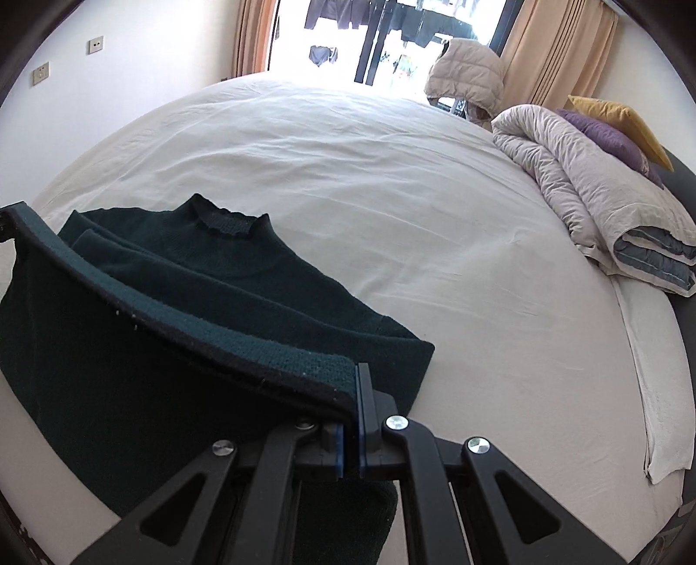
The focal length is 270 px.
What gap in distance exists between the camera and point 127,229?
233 millimetres

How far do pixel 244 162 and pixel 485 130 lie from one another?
4.437 ft

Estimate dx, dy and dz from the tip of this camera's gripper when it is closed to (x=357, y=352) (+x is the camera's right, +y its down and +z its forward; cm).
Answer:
(0.6, 0.5, 8.5)

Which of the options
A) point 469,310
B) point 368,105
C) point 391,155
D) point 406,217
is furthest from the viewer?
point 368,105

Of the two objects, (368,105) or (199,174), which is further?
(368,105)

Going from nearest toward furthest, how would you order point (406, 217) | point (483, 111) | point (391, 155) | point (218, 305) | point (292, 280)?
point (218, 305), point (292, 280), point (406, 217), point (391, 155), point (483, 111)

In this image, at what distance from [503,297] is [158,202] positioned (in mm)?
498

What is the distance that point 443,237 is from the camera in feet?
1.193

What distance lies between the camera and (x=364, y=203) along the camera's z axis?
0.359 m

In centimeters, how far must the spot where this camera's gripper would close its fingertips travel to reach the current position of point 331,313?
11.4

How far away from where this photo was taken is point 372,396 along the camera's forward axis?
0.292 feet

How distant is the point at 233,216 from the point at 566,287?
1.896 ft

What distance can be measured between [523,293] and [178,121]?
79.8 cm

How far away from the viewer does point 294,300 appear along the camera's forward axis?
23.6 cm

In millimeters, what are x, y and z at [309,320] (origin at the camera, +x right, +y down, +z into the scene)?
(-33, 16, 223)

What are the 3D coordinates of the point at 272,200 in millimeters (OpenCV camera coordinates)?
(-100, -132, 323)

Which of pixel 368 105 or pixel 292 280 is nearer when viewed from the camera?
pixel 292 280

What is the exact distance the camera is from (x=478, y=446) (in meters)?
0.062

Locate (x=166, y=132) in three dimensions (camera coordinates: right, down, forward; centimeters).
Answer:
(-40.2, -37.3, 39.5)

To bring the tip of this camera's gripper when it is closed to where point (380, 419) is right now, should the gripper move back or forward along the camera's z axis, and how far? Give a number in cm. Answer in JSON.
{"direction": "back", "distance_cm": 5.0}

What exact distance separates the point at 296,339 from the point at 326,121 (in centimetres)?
57.7

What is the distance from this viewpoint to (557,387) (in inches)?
10.43

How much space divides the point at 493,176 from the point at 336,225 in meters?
0.559

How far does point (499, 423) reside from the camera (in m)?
0.223

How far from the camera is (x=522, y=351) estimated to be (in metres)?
0.283

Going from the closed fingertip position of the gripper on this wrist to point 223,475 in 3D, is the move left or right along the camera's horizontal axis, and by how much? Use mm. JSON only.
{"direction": "left", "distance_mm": 32}

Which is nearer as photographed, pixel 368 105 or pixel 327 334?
pixel 327 334
